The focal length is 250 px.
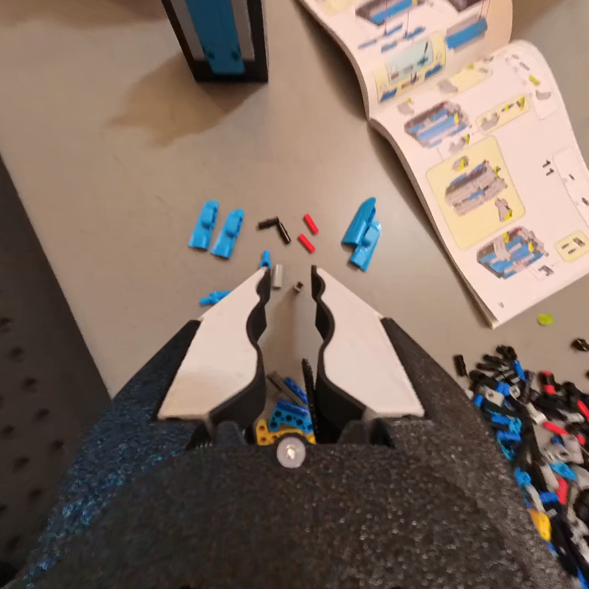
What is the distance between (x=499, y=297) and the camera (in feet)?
0.591

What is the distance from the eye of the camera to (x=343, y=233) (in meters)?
0.189

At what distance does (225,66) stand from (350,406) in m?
0.223

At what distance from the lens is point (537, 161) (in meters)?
0.186

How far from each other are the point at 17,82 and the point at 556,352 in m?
0.457

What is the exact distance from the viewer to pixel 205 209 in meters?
0.180

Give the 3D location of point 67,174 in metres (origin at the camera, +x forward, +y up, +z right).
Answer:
(0.185, 0.090, -0.170)

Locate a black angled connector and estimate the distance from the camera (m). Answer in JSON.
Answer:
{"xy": [284, 233], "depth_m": 0.182}

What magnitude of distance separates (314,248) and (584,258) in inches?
8.03

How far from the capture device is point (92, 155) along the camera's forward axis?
18.6 centimetres

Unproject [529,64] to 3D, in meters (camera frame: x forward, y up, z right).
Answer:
(0.181, 0.168, 0.172)

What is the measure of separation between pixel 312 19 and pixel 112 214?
0.711 ft

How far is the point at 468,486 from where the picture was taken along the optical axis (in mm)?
49

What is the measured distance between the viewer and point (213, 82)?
0.191m

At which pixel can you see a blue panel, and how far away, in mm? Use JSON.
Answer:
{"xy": [359, 234], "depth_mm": 179}

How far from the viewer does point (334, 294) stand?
0.108 meters

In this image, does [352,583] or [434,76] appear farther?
[434,76]

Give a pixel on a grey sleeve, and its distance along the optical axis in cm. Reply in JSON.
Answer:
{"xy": [278, 275], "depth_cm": 18.0}

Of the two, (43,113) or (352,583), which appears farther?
(43,113)

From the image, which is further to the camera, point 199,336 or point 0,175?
point 0,175
